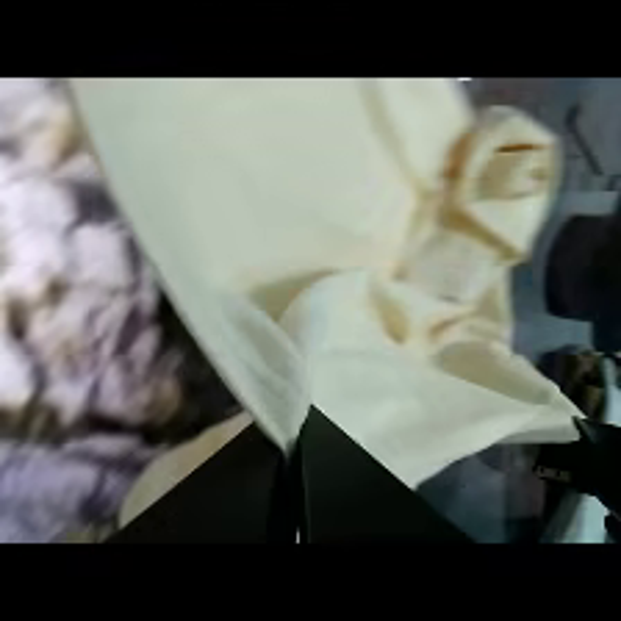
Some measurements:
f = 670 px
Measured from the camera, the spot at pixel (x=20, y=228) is 29 centimeters away.
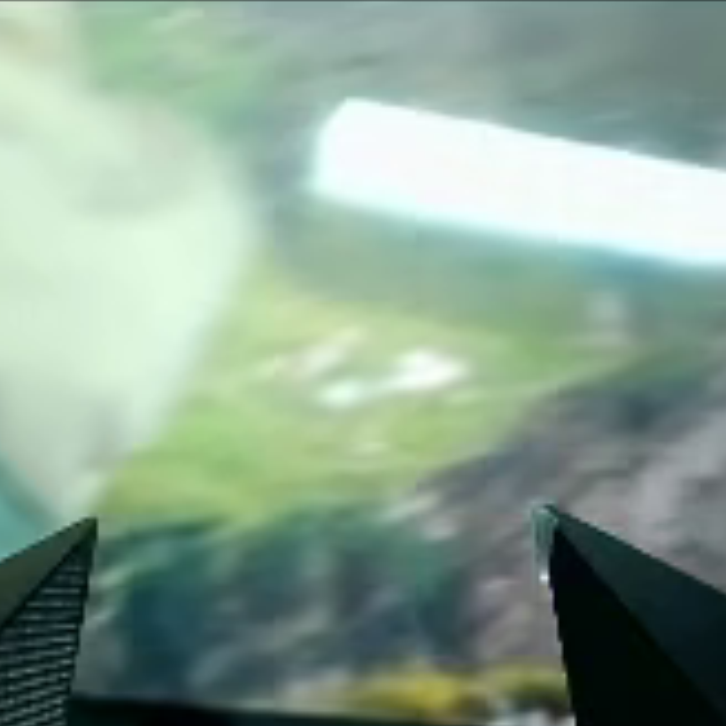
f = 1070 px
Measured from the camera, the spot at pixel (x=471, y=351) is 40 centimeters away.
